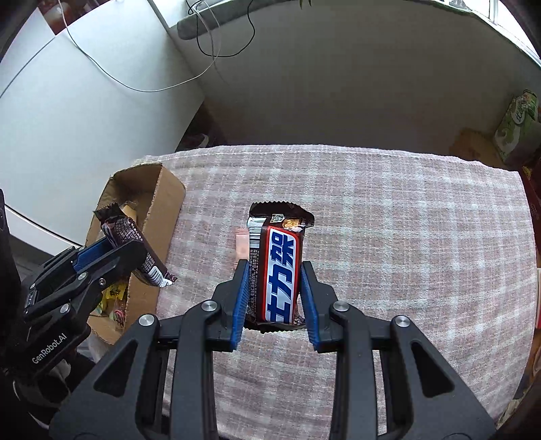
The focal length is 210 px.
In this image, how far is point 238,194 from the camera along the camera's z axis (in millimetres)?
274

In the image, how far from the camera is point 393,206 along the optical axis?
213 millimetres

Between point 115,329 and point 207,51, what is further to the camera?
point 207,51

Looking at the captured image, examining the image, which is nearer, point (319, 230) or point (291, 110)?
point (319, 230)

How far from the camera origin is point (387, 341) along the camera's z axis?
0.061m

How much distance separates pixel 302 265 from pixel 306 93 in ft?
1.986

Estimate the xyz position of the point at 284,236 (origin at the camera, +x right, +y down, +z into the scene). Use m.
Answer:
(0.007, 0.012, 0.111)

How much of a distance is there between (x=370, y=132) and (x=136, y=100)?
734 millimetres

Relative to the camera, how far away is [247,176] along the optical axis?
0.926ft

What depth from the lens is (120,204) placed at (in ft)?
1.062

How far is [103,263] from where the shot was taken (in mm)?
93

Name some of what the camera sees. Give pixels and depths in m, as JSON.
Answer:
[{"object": "open cardboard box", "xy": [159, 230], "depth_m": 0.243}, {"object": "pink sachet", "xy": [242, 242], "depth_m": 0.239}, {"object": "pink checked tablecloth", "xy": [406, 237], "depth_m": 0.195}]

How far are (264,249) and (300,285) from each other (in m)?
0.027

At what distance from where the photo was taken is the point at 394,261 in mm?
190

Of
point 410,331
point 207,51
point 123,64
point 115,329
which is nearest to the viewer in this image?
point 410,331

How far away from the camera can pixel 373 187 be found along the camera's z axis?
0.749ft

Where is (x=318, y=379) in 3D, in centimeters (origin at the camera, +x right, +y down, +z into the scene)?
(4.7, 16.7, 15.8)

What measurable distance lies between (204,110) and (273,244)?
77.4cm
